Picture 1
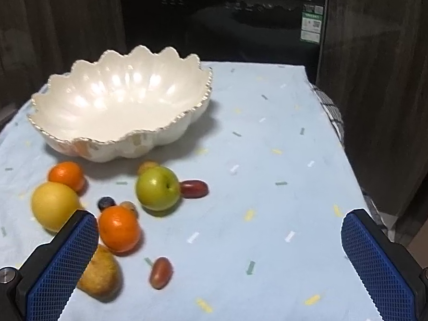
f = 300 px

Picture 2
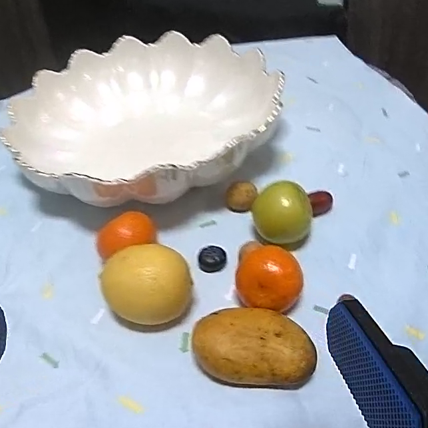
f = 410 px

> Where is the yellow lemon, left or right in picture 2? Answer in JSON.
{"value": "left"}
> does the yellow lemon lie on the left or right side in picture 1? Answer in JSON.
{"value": "left"}
